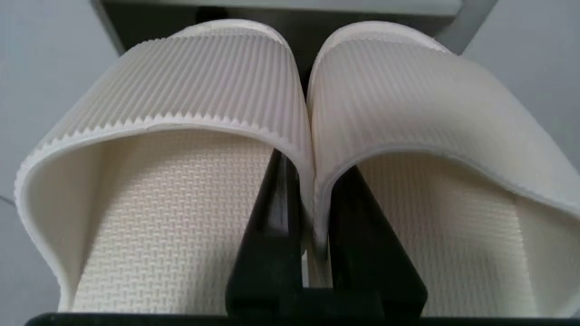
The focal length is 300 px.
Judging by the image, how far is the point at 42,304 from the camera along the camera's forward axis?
26.11 inches

